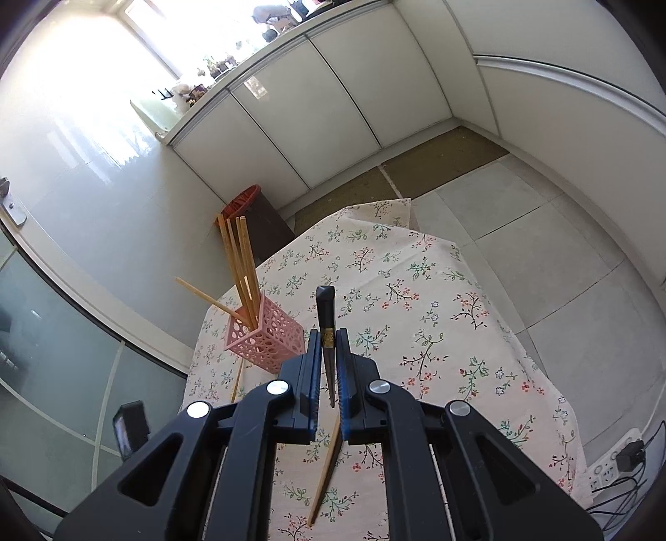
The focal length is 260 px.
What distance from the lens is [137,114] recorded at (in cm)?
77.9

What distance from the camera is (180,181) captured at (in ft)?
3.171

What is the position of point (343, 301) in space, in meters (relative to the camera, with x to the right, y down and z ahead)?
(0.024, 0.041, 0.406)

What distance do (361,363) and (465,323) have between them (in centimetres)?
22.9

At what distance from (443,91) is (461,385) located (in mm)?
1202

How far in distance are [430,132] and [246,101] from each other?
2.820 feet

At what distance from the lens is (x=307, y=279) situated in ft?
1.594

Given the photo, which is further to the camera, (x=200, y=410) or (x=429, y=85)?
(x=429, y=85)

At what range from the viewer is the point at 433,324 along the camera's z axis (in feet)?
0.963

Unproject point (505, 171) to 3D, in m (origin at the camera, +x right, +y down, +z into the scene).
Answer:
(0.624, -0.364, 0.693)

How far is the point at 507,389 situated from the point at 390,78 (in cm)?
115.1

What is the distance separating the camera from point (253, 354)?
34.7cm

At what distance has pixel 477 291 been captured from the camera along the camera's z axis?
29.6cm

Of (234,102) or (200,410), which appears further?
(234,102)

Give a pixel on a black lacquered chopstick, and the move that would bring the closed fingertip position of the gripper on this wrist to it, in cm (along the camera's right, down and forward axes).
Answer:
(326, 316), offset (-0.2, -1.8, -1.9)

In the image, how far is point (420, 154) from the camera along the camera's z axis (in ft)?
3.409

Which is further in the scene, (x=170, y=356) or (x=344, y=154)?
(x=344, y=154)

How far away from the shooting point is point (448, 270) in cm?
32.7
